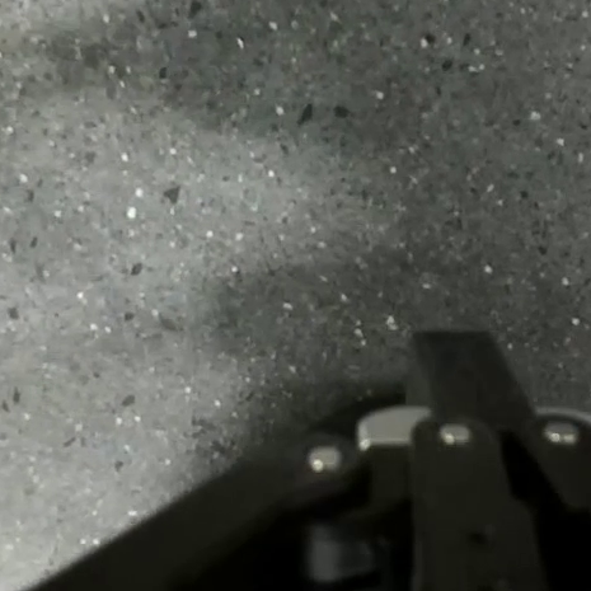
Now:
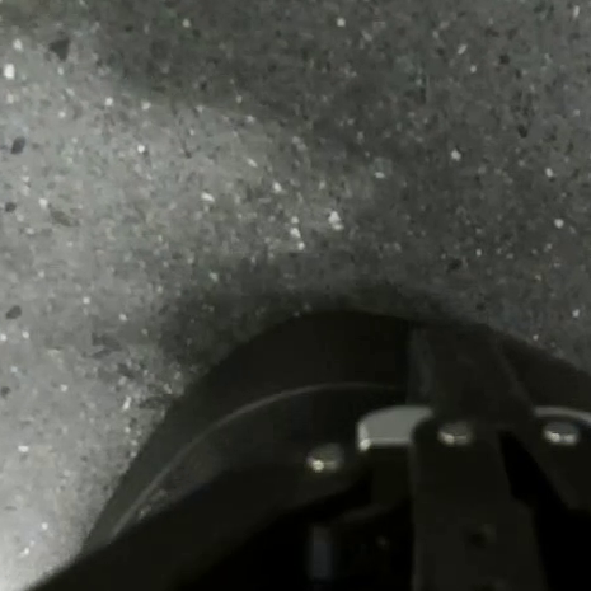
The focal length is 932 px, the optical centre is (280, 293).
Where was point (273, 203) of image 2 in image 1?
[341, 310]
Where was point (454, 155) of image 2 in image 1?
[487, 269]
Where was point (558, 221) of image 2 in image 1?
[574, 320]
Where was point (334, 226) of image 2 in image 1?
[391, 327]
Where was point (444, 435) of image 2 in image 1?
on the gripper
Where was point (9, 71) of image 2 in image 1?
[132, 213]
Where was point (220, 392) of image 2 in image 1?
hidden
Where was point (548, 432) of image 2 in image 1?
on the gripper
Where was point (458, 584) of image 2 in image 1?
on the gripper
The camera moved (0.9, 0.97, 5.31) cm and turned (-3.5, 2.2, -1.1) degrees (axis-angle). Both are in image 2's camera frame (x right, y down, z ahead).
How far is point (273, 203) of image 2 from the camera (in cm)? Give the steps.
Same point in image 1: (341, 310)
Lens distortion: small
Without the rotation = (341, 310) rotated by (3.5, -2.2, 1.1) degrees = (305, 254)
Disparity in y = 254 - 203 = 51 px
Pixels from centre = 254 - 293 = -39 px
Depth = (focal length * move down - pixels from centre * move ahead) / disparity = (932 * 0.97 - (-39) * 5.31) / 51 = (904.04 - (-207.09)) / 51 = 1111.13 / 51 = 21.8 cm
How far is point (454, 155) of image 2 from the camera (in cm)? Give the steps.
Same point in image 1: (487, 269)
Lens distortion: small
Without the rotation = (487, 269) rotated by (3.5, -2.2, 1.1) degrees = (451, 216)
Disparity in y = 216 - 155 = 61 px
Pixels from centre = 216 - 293 = -77 px
Depth = (focal length * move down - pixels from centre * move ahead) / disparity = (932 * 0.97 - (-77) * 5.31) / 61 = (904.04 - (-408.87)) / 61 = 1312.91 / 61 = 21.5 cm
